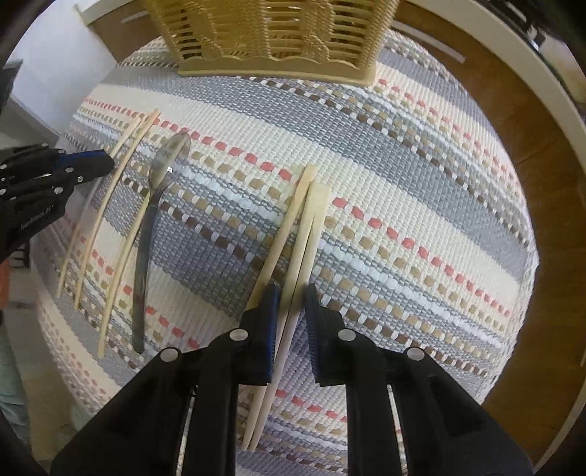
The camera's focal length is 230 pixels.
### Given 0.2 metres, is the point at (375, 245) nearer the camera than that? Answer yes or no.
Yes

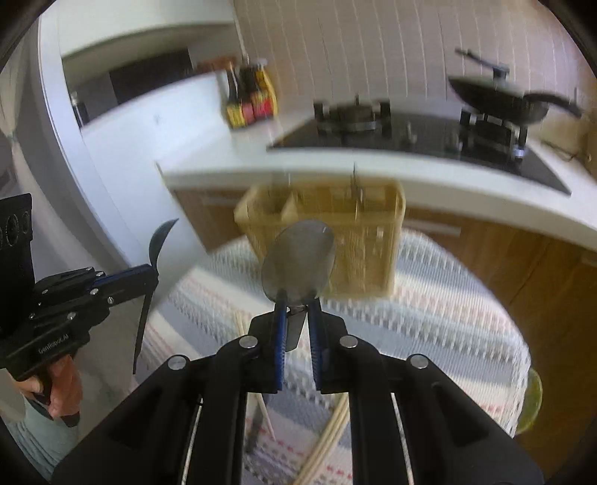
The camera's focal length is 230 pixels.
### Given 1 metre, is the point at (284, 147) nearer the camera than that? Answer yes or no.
Yes

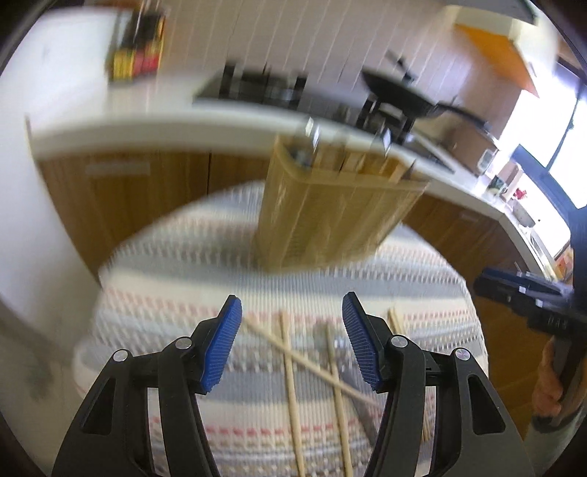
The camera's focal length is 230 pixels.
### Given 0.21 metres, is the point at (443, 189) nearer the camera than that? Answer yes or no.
No

